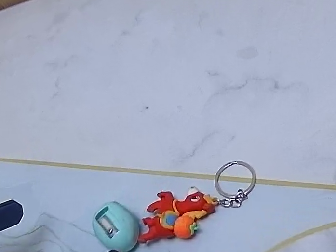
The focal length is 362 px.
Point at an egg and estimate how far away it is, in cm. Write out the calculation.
Position in the image: (115, 227)
Edge pixels: (102, 244), (132, 213)
Size in the image = √((132 - 102)² + (244 - 213)²) = 43 px
True size ≈ 3.1 cm
Depth = focal length · true size / size in the image = 362 · 3.1 / 43 = 26.1 cm
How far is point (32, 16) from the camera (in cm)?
48.8
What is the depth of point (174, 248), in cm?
24.6
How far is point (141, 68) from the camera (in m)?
0.345
